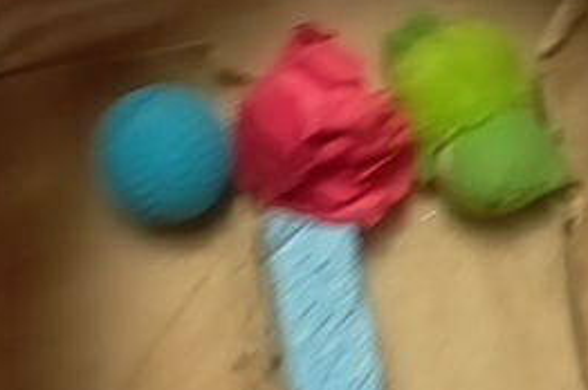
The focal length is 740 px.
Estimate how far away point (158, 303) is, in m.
0.24
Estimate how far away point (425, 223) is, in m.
0.25
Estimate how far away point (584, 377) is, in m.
0.24
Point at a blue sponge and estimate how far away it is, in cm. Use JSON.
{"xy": [315, 258], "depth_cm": 22.9}
